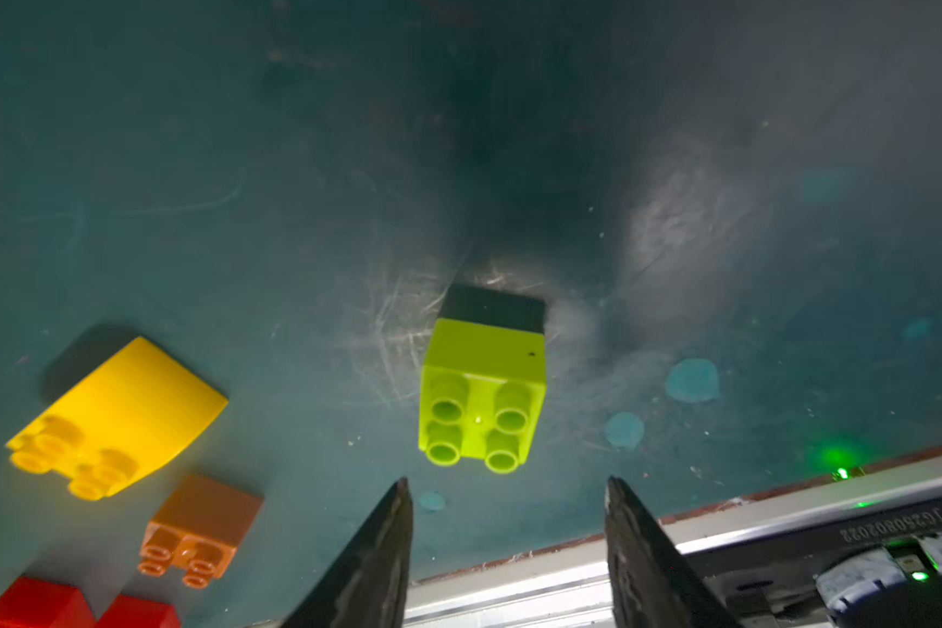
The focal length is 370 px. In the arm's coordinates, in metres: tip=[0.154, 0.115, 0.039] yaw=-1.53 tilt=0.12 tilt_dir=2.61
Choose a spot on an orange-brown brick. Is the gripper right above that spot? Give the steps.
Orange-brown brick: pixel (198, 527)
Where the gripper would land: (499, 466)
Offset right in the image ≈ -0.119 m
Offset up in the image ≈ -0.056 m
Image right, in the arm's axes = (cos(yaw), sin(yaw)) = (cos(-1.53), sin(-1.53)) = (0.041, -0.999)
Image up, in the arm's axes = (-sin(yaw), cos(yaw)) = (0.999, 0.041)
Move = offset right × image right + offset up × image up = -0.119 × (0.041, -0.999) + (-0.056) × (0.999, 0.041) = (-0.061, 0.117) m
New position = tip + move = (0.154, 0.115) + (-0.061, 0.117) = (0.093, 0.232) m
Distance to move = √((-0.061)² + 0.117²) = 0.132 m
Lined up (within 0.02 m)? 0.132 ≥ 0.02, so no
